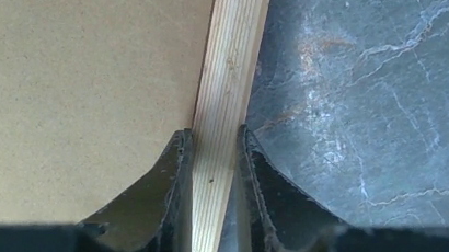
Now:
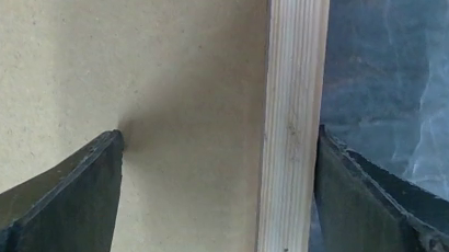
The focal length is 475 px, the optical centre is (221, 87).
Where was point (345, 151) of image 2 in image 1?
on the gripper
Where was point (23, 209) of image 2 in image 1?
on the gripper
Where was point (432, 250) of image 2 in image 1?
on the gripper
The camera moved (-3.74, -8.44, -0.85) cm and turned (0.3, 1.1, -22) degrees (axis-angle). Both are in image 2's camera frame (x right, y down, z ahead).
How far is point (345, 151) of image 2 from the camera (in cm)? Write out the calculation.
Same point in image 1: it moves with the camera, so can't triangulate
Depth ≈ 12.0 cm
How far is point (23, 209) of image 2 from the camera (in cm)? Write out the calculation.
Same point in image 1: it moves with the camera, so can't triangulate
Depth ≈ 8.4 cm
